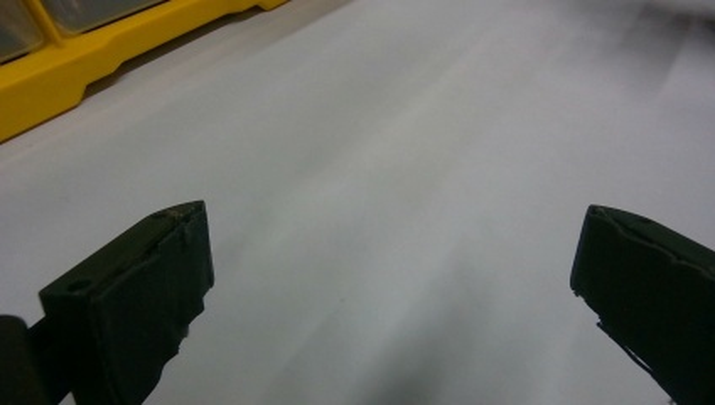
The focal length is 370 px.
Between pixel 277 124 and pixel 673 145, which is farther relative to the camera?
pixel 673 145

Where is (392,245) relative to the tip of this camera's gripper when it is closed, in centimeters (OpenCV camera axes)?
(0.6, 1.1, 4.7)

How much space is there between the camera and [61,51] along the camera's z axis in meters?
0.180

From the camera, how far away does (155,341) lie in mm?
70

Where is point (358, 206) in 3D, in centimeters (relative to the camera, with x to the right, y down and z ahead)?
(0.0, 0.2, 17.2)

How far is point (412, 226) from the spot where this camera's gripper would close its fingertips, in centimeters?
5.6

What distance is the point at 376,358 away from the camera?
13.3 cm

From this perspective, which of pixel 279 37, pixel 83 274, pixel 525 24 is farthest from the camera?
pixel 525 24

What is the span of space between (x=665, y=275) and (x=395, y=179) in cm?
12.6

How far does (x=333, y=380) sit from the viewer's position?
12.7 cm

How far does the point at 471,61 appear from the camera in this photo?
252 millimetres

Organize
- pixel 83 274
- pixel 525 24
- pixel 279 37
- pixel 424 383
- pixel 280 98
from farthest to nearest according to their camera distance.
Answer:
pixel 525 24
pixel 279 37
pixel 280 98
pixel 424 383
pixel 83 274

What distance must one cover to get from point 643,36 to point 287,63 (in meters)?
0.290

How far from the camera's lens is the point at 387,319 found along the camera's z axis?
14.1cm

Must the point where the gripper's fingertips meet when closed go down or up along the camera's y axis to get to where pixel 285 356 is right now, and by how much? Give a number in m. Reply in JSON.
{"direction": "down", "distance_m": 0.047}

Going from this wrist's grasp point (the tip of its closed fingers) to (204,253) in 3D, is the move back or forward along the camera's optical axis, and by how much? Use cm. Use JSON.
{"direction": "back", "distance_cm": 2.8}

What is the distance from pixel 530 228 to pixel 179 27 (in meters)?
0.228

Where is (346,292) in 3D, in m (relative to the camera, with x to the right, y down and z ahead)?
(-0.004, 0.036, 0.146)

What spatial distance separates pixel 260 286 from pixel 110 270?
0.282 feet

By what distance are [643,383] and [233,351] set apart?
152 millimetres

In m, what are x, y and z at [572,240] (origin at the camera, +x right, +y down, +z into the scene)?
(0.101, 0.018, 0.172)

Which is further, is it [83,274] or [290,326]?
[290,326]

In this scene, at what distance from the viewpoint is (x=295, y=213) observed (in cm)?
16.6

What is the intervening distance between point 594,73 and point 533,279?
0.608 feet

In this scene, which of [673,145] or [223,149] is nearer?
[223,149]

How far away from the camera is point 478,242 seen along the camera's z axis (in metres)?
0.166

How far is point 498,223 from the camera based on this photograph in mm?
173
